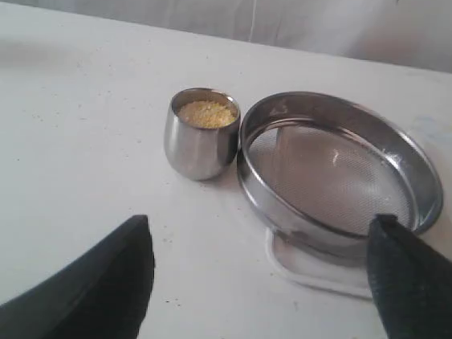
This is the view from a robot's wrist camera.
* **claw alignment to the tray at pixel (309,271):** 45 mm to the right, 160 mm down
* **fingertips nearer the sieve or the grains:** the sieve
* **the cup fingertip range:** 259 mm
* **fingertip approach offset of the tray:** 183 mm
